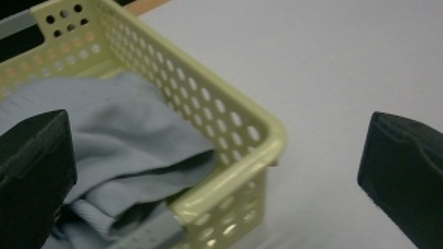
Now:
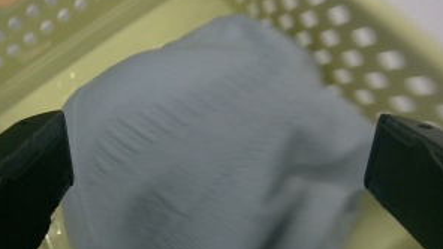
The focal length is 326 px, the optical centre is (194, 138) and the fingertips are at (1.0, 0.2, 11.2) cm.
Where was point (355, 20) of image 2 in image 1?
[186, 74]
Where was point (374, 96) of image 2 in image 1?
[192, 110]
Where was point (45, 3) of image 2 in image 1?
[6, 74]
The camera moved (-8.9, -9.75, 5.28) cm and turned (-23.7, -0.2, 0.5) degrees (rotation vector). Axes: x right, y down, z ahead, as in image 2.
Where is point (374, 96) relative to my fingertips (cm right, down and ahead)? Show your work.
Match in image 1: (192, 110)
Lens distortion: small
Corrected for the turn = (192, 110) rotated by (23.7, 0.2, -0.5) degrees = (192, -40)
Disparity in x = 192 - 374 = -182 px
Pixels from centre = 192 - 194 = -2 px
Depth = (focal length * move right - pixels from centre * move ahead) / disparity = (326 * (-8.9) - (-2) * 5.28) / (-182) = (-2901.4 - (-10.56)) / (-182) = -2890.84 / (-182) = 15.9 cm
Right of the camera = (x - centre x) * depth / focal length = (374 - 194) * 15.9 / 326 = 8.8 cm
Down from the camera = (y - centre y) * depth / focal length = (96 - 138) * 15.9 / 326 = -2.0 cm
From the fingertips = (right, down, depth) - fingertips = (8.8, -2.0, 15.9) - (1.0, 0.2, 11.2) = (7.8, -2.2, 4.7) cm
Is that point where the fingertips would close? no
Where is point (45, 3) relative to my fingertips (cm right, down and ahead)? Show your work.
Match in image 1: (6, 74)
Lens distortion: small
Corrected for the turn = (6, 74) rotated by (23.7, 0.2, -0.5) degrees = (-30, -86)
Disparity in y = -86 - 3 = -89 px
Pixels from centre = -86 - 138 = -224 px
Depth = (focal length * move down - pixels from centre * move ahead) / disparity = (326 * (-9.75) - (-224) * 5.28) / (-89) = (-3178.5 - (-1182.72)) / (-89) = -1995.78 / (-89) = 22.4 cm
Right of the camera = (x - centre x) * depth / focal length = (45 - 194) * 22.4 / 326 = -10.2 cm
Down from the camera = (y - centre y) * depth / focal length = (3 - 138) * 22.4 / 326 = -9.3 cm
From the fingertips = (right, down, depth) - fingertips = (-10.2, -9.3, 22.4) - (1.0, 0.2, 11.2) = (-11.2, -9.5, 11.2) cm
Is that point where the fingertips would close? no
